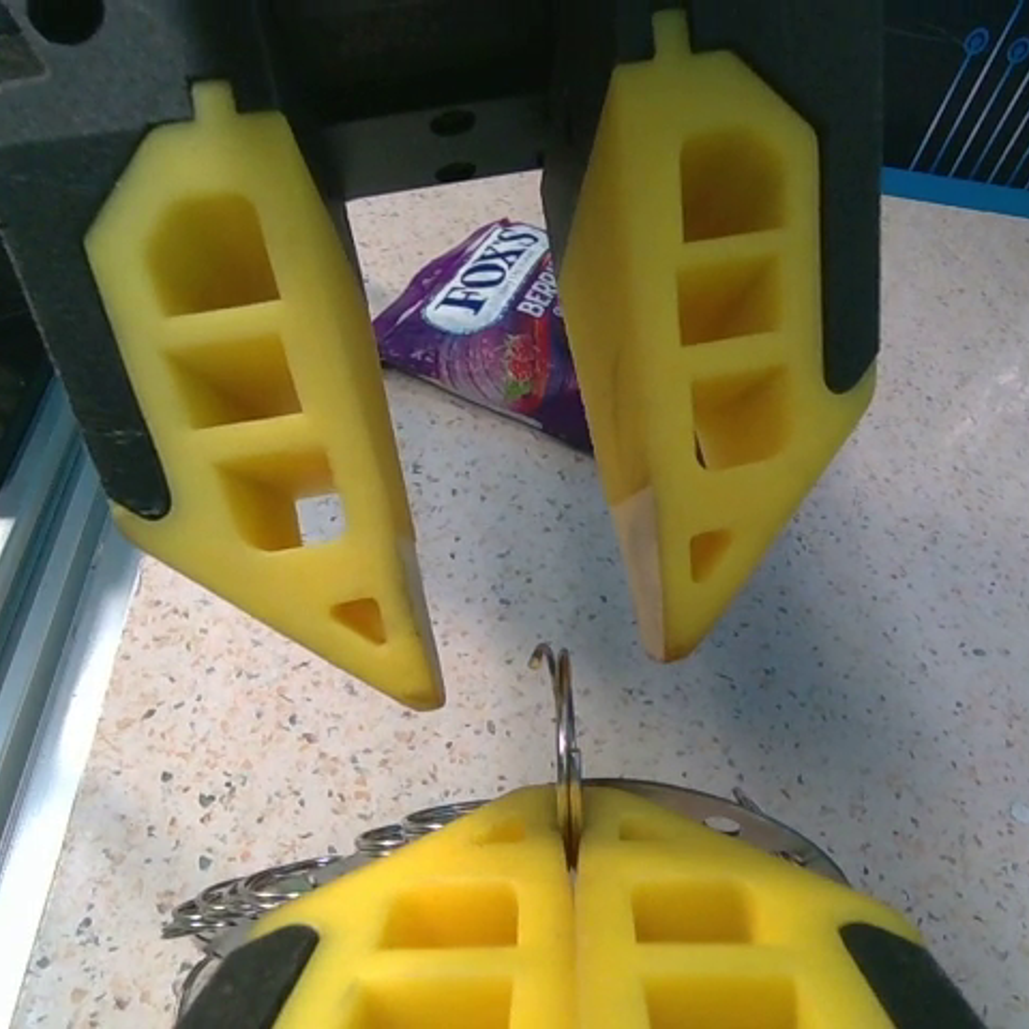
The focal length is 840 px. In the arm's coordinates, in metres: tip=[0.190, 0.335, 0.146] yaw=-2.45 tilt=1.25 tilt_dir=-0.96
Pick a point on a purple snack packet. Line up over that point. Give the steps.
Purple snack packet: pixel (476, 322)
Where the gripper would land: below the image
Offset right in the image ~ -0.015 m
Offset up in the image ~ 0.261 m
Image right, in the arm's axes = (cos(yaw), sin(yaw)) = (cos(-2.45), sin(-2.45)) = (-0.770, -0.638)
Image up, in the arm's axes = (-sin(yaw), cos(yaw)) = (0.638, -0.770)
Move = offset right * image right + offset up * image up = -0.015 * (-0.770, -0.638) + 0.261 * (0.638, -0.770) = (0.178, -0.191) m
Goal = tip + move = (0.190, 0.335) + (0.178, -0.191) = (0.368, 0.144) m
Length of the move = sqrt(0.178**2 + (-0.191)**2) = 0.261 m
Lined up already (within 0.02 m)? 0.261 >= 0.02, so no
